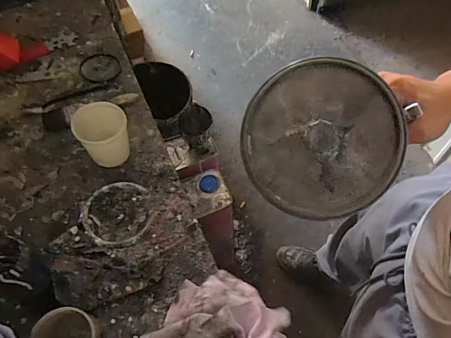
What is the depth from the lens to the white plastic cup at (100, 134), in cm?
67.8
